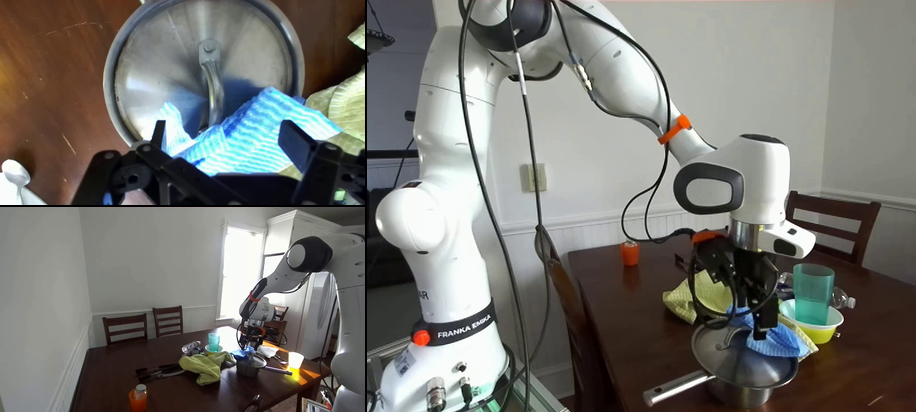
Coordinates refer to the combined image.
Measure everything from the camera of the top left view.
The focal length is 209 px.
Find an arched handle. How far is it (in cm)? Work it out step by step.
Location: (214, 85)
Endpoints: (208, 39), (215, 124)
Size in pixels = sqrt((215 - 208)**2 + (124 - 39)**2) = 85 px
Real size ~ 7.2 cm
Depth = focal length * real size / size in pixels = 209 * 7.2 / 85 = 17.7 cm
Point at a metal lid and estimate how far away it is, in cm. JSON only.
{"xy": [160, 54], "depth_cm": 18.5}
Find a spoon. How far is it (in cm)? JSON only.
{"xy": [17, 174], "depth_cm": 30.1}
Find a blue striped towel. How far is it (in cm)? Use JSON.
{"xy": [251, 139], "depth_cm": 16.3}
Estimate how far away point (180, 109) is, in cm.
19.8
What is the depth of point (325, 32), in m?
0.28
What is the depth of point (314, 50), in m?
0.29
